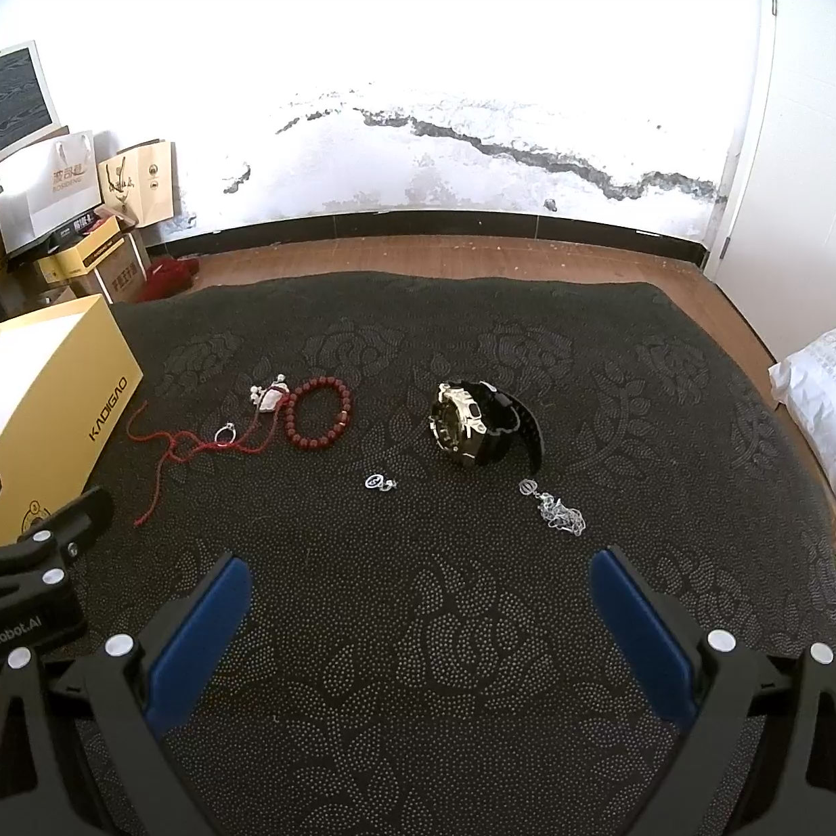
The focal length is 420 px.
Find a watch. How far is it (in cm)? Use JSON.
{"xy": [478, 422], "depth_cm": 26.6}
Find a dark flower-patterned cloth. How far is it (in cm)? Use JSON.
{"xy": [421, 694], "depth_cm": 19.7}
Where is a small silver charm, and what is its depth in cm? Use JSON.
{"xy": [560, 516], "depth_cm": 26.4}
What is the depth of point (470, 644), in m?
0.215
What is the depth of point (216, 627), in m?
0.086
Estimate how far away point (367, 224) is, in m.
1.434
